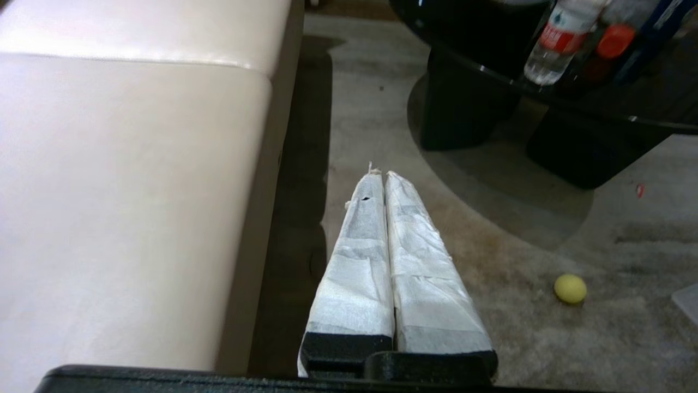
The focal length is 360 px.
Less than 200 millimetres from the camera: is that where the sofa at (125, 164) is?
Nope

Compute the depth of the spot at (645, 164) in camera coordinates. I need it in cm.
122.4 centimetres

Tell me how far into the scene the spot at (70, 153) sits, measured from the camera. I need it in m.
0.423 metres

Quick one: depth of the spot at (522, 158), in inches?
46.4 inches

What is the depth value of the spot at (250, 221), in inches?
17.3 inches

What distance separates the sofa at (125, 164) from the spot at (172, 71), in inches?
9.0 inches

